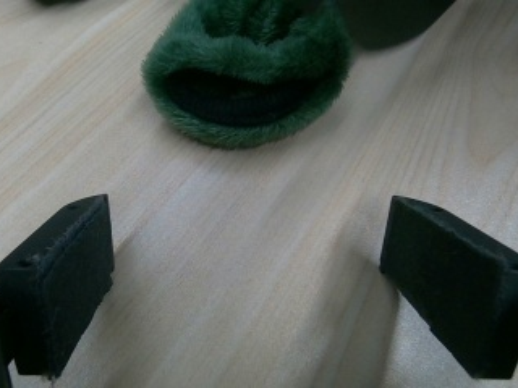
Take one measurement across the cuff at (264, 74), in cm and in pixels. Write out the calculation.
True span ≈ 6.6 cm
Endpoints: (143, 74), (347, 74)
Span in the image = 347 - 143 = 204 px
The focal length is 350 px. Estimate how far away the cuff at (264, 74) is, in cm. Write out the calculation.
Depth = focal length * true span / span in the image = 350 * 6.6 / 204 = 11.3 cm
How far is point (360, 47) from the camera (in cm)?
14.7
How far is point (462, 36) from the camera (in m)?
0.15
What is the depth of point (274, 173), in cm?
11.9
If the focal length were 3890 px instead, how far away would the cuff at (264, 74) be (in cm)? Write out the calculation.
Depth = focal length * true span / span in the image = 3890 * 6.6 / 204 = 125.9 cm
